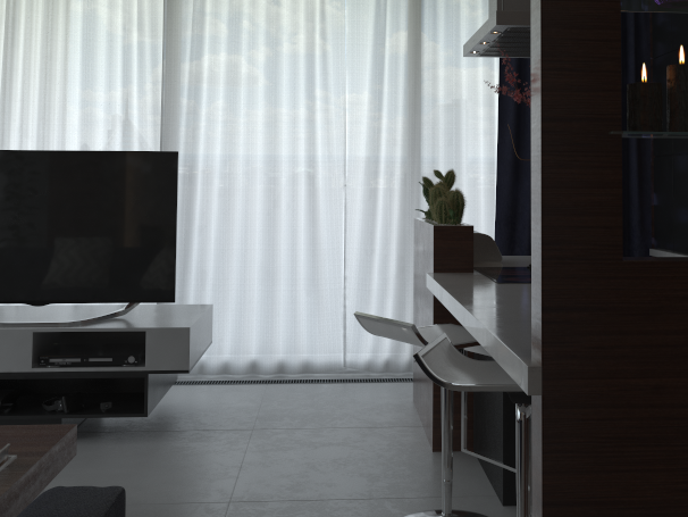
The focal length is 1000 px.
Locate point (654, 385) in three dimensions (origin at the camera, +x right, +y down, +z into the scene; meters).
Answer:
(0.66, 0.27, 2.14)

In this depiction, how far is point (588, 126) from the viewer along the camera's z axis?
6.88 ft

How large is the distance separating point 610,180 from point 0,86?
4.85 meters

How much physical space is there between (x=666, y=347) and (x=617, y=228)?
27 centimetres

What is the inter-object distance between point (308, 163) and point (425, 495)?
106 inches

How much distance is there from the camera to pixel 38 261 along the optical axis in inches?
188

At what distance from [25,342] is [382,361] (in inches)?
89.7

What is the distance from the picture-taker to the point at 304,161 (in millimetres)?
6108

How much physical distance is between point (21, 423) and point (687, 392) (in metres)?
3.35

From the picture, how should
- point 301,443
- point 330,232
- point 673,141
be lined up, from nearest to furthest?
point 301,443 → point 673,141 → point 330,232

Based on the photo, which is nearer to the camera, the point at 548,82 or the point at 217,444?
the point at 548,82

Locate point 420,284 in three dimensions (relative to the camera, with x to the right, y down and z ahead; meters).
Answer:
(0.38, 0.13, 5.00)

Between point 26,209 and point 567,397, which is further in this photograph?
point 26,209

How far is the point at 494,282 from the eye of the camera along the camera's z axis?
3.94 metres

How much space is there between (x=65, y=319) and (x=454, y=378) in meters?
2.72

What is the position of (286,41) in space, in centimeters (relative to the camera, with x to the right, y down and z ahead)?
(-36, -132, 607)

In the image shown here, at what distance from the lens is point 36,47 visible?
6.08 m

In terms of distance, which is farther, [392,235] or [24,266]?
[392,235]

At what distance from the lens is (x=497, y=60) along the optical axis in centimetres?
607

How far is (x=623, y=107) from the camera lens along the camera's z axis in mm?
6089

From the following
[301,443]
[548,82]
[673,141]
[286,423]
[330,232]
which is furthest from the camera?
[330,232]

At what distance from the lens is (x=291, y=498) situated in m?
3.83

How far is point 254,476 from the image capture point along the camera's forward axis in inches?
162
